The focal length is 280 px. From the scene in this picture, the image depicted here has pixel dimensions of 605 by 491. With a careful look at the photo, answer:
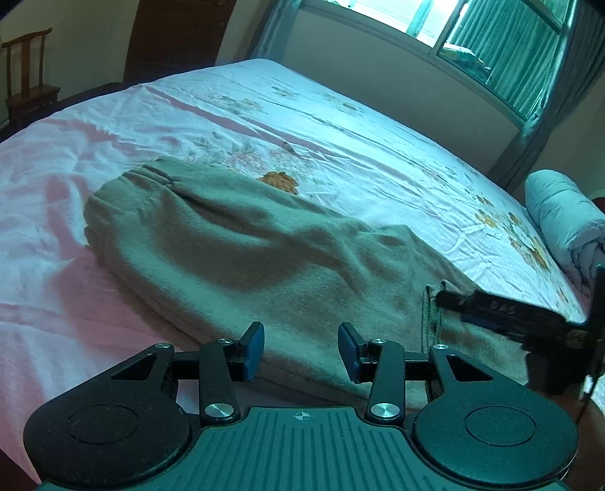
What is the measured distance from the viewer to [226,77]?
659 mm

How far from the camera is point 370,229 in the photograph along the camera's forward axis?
1.139 ft

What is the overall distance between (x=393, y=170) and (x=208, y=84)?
19.23 inches

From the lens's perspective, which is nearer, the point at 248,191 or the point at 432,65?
the point at 248,191

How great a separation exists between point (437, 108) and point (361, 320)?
1.653 metres

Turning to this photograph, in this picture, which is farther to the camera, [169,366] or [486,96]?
[486,96]

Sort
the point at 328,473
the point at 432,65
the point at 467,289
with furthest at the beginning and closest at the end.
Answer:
the point at 432,65, the point at 467,289, the point at 328,473

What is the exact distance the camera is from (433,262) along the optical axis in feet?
1.143

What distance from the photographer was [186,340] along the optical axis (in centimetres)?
18.6

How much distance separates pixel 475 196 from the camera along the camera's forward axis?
0.757 metres

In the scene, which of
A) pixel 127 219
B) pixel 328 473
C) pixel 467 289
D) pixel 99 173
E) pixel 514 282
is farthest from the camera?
pixel 514 282

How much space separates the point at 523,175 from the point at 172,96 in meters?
1.908

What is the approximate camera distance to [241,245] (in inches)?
8.97

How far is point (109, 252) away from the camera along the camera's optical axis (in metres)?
0.174

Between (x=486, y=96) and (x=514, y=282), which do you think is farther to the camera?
(x=486, y=96)

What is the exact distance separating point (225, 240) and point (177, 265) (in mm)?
45

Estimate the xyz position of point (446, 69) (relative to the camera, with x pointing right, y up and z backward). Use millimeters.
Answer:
(849, 1128, -1219)

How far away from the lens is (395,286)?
0.960ft

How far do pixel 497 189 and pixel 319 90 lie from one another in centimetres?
91.7

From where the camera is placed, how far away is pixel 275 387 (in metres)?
0.185

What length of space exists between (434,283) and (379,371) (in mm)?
279

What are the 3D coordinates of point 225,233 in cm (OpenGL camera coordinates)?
(-6.4, 2.3, -22.8)

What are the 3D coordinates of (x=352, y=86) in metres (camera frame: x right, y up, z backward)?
(0.290, 1.010, -1.400)
